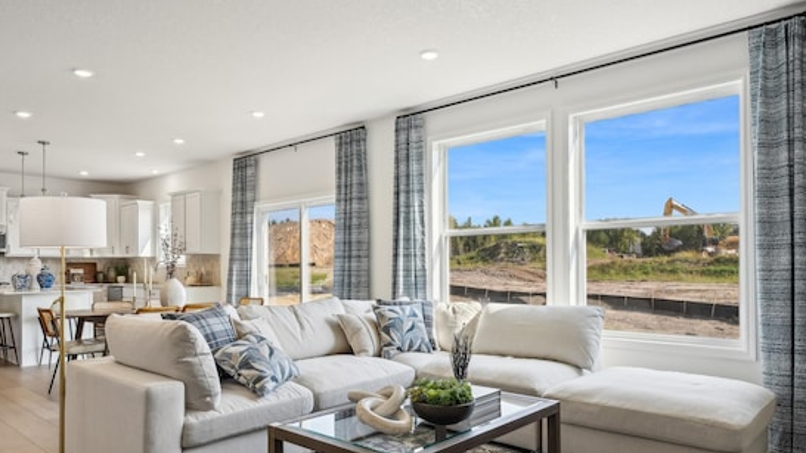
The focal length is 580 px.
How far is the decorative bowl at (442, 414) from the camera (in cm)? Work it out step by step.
Edge pixels: (412, 408), (472, 408)
Physical size ≈ 25.3 cm
Size in the image = 472 − 412 = 60 px
Distance = focal length × physical size ÷ size in the image = 580 × 25.3 ÷ 60 = 244.6 cm
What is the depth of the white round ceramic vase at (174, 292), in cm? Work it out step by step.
Edge pixels: (173, 277), (173, 307)
Physical size ≈ 29.9 cm
Size in the image = 307 − 277 = 30 px
Distance = focal length × physical size ÷ size in the image = 580 × 29.9 ÷ 30 = 578.1 cm
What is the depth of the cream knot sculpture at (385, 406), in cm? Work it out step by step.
Edge pixels: (348, 393), (414, 428)
Physical size ≈ 32.8 cm
Size in the image = √((414 − 348)² + (428 − 393)²) = 75 px
Distance = focal length × physical size ÷ size in the image = 580 × 32.8 ÷ 75 = 253.7 cm
